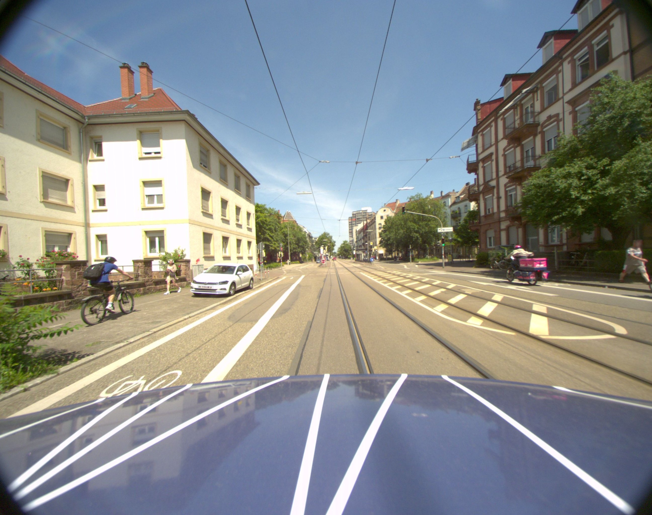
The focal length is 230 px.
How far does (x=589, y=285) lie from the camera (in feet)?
29.7

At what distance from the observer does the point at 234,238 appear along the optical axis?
20014 millimetres

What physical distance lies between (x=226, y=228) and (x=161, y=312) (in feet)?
39.4

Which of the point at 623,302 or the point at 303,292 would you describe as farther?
the point at 303,292

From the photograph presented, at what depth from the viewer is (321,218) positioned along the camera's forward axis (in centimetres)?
2332

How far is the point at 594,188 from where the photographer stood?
34.0ft

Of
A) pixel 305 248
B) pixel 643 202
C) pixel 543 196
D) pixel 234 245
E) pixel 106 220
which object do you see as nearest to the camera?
pixel 643 202

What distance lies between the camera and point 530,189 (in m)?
13.5

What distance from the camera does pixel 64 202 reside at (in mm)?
12647

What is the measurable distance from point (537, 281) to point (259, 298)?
445 inches

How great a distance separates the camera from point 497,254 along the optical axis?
60.8 ft

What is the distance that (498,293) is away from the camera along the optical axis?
8336mm

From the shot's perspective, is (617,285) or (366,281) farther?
(366,281)

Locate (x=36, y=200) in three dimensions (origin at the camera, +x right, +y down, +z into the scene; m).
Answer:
(-14.38, -2.93, 11.30)

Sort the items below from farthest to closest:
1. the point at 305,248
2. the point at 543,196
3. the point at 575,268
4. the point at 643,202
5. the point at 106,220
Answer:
1. the point at 305,248
2. the point at 106,220
3. the point at 575,268
4. the point at 543,196
5. the point at 643,202

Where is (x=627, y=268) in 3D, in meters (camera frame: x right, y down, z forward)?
(11.31, 0.33, 8.63)

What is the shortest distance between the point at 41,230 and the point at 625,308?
74.4 ft

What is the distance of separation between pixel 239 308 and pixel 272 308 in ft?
4.88

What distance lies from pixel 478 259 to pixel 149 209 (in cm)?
2617

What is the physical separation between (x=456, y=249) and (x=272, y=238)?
52.2 meters

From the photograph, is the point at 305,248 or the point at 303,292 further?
the point at 305,248

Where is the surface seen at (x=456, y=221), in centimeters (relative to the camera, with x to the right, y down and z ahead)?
(3718, -1104, 6597)

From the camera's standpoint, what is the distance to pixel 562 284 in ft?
32.1
